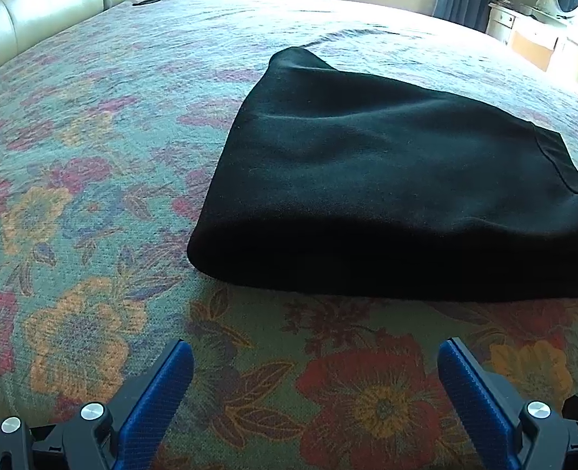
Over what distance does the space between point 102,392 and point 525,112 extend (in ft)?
2.145

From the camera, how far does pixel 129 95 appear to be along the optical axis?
362mm

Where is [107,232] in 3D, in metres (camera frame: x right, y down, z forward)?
(-0.120, -0.002, 0.196)

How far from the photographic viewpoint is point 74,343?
14.1 cm

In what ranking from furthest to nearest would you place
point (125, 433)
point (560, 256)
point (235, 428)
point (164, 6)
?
point (164, 6), point (560, 256), point (235, 428), point (125, 433)

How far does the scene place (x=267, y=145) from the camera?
181mm

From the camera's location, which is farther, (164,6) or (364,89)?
(164,6)

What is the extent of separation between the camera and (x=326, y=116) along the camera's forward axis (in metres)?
0.215

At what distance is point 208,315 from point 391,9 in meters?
1.554

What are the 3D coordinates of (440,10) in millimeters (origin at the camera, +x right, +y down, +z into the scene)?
(1350, -2116, 2309)

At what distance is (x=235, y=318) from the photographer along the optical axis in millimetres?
159

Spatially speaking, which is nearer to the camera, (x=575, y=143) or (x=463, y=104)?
(x=463, y=104)

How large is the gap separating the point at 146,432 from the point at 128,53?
65.6 cm

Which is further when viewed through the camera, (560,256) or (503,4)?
(503,4)

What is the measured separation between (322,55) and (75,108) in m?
0.389

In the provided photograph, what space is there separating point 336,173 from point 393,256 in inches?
2.00

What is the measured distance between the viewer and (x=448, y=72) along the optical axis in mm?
525

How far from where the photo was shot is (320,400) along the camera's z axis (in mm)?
132

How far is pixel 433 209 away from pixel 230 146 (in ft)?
0.382

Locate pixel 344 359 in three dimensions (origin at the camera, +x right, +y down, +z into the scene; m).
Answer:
(0.025, 0.058, 0.146)

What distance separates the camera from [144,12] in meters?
0.937

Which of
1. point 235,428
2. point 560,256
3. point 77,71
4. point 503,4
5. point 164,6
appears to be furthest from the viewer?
point 503,4

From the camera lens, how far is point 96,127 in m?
0.304
